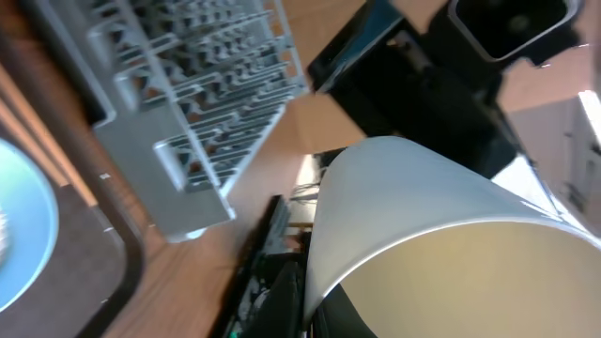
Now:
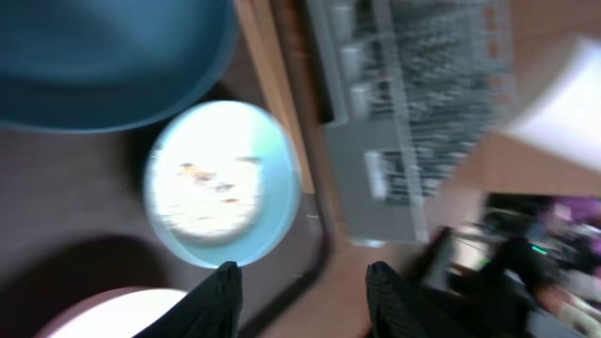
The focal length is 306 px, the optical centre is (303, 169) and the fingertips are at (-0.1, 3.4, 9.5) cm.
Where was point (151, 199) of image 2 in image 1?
out of view
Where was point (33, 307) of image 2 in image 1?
out of view
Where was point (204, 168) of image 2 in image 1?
out of view
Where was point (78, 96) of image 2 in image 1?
out of view
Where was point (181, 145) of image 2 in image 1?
out of view
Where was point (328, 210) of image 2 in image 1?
[128, 216]
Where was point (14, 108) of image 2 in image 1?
out of view
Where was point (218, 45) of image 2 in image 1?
out of view
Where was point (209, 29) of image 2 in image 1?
out of view
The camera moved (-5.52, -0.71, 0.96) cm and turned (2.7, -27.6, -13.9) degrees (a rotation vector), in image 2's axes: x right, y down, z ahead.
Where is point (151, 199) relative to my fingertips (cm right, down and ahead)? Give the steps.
In image 1: out of view, so can't triangulate
Depth by eye: about 20.0 cm
Right of the camera = (x - centre x) * depth / focal length = (151 - 303) * 20.0 / 306 = -9.9 cm
Down from the camera = (y - centre y) * depth / focal length = (199 - 169) * 20.0 / 306 = 2.0 cm
From the fingertips = (right, down, depth) - fingertips = (-9.9, 2.0, 20.0) - (-0.1, 3.4, 9.5) = (-9.8, -1.4, 10.5) cm
Between the fingers? no
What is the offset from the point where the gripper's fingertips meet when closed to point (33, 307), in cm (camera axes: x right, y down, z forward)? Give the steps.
In image 1: out of view, so can't triangulate
Depth by eye: about 17.7 cm
Right of the camera: about -15.8 cm
Down from the camera: about 8.1 cm
From the fingertips = (right, down, depth) - fingertips = (-15.8, 8.1, 17.7) - (-0.1, 3.4, 9.5) = (-15.7, 4.7, 8.2) cm
Between the fingers? no
